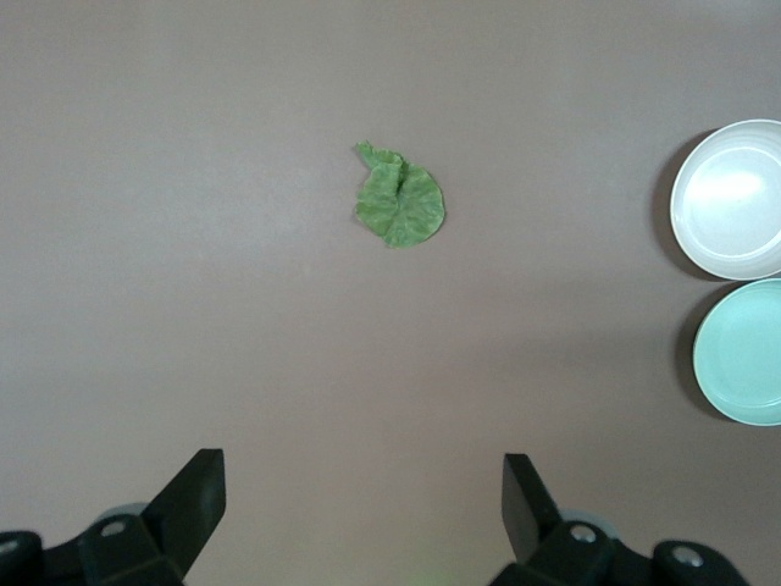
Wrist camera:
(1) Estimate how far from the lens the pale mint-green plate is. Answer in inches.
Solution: 24.6
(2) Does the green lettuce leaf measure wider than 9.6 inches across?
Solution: no
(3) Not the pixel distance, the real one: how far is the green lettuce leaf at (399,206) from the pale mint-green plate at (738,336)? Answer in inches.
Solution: 19.0
